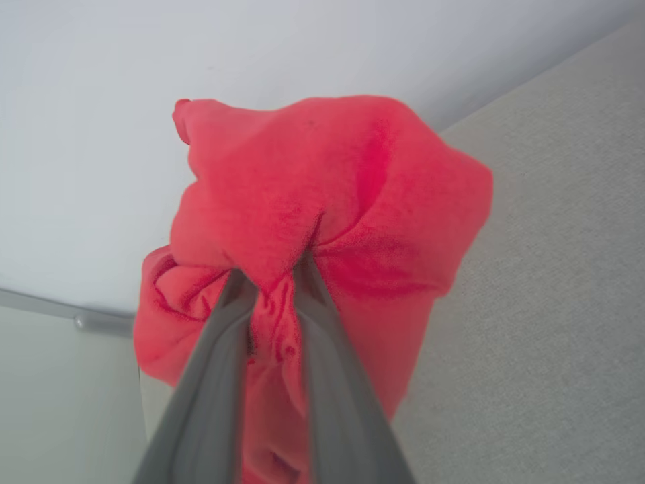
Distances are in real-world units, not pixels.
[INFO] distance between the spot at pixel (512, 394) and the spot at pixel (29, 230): 67 cm
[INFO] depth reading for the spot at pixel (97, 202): 49 cm
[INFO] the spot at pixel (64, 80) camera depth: 33 cm
